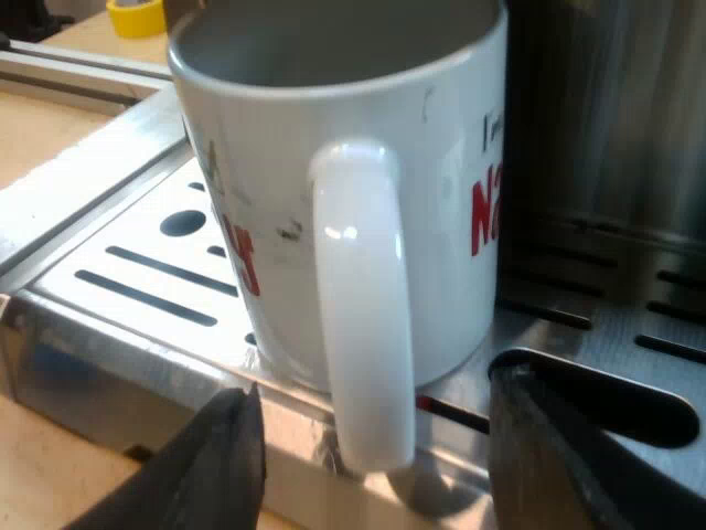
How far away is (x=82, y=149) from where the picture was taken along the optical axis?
1.140 feet

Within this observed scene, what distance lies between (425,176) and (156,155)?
0.219 m

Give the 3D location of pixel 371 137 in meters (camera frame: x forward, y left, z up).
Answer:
(0.141, -0.002, 0.029)

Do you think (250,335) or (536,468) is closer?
(536,468)

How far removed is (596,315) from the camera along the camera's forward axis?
21.9 centimetres

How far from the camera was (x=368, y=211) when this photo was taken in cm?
12.8

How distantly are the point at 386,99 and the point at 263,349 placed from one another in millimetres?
102

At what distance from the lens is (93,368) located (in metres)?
0.227

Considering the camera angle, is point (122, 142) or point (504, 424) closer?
point (504, 424)

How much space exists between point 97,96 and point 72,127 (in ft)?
0.095

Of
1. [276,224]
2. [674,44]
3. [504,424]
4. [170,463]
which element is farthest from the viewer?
[674,44]

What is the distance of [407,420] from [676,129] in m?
0.141

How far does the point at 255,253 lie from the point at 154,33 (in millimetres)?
507

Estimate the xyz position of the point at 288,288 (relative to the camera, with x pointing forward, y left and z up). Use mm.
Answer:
(174, 19, -3)

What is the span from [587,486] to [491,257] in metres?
0.110

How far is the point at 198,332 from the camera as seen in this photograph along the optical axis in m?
0.229

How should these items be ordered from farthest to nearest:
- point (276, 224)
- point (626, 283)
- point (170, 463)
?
point (626, 283)
point (276, 224)
point (170, 463)

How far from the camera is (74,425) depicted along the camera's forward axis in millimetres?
255

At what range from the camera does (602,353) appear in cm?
20.5

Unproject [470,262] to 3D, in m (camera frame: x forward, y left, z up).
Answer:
(0.179, -0.029, 0.004)

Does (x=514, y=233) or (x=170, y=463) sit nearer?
(x=170, y=463)

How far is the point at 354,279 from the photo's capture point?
0.401ft

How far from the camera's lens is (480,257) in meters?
0.183
